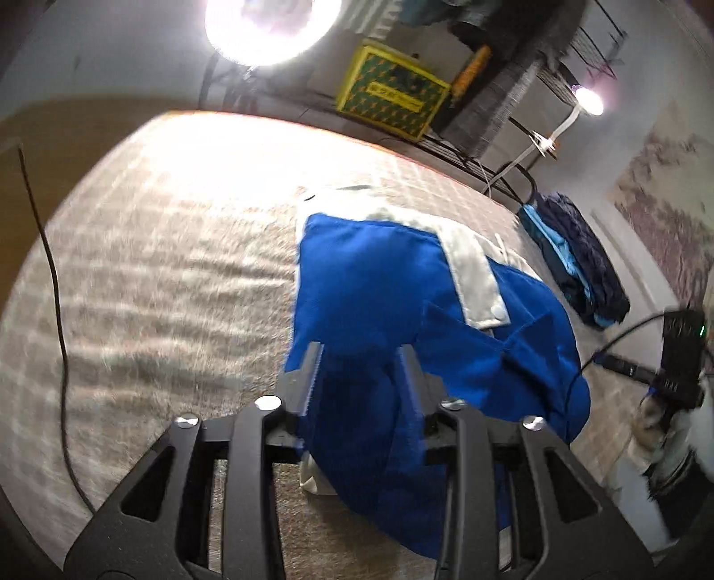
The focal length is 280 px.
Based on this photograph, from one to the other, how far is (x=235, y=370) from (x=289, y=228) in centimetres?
13.9

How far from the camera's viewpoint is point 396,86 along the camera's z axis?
29.11 inches

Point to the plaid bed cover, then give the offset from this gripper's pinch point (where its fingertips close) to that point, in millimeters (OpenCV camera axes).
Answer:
[156,267], offset (-142, -45, 23)

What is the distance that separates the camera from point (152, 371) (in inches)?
4.47

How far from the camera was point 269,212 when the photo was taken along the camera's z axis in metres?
0.239

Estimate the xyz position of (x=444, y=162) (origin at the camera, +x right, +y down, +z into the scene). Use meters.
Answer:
(0.364, -0.510, 1.035)

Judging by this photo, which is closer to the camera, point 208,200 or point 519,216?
point 208,200

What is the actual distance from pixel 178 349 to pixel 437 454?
14.1 cm

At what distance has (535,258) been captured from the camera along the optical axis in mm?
481

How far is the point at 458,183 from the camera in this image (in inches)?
21.46

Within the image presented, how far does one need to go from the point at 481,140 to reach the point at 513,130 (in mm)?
474

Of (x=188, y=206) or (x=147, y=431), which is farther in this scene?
(x=188, y=206)

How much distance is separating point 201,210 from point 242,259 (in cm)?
6.9

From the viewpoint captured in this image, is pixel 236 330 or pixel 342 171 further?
pixel 342 171

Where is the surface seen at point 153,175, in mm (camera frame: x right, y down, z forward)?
(-210, -110, 205)

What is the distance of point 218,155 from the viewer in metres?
0.270

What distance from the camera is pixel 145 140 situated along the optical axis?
0.769 ft

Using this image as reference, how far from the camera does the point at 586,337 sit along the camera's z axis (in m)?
0.384
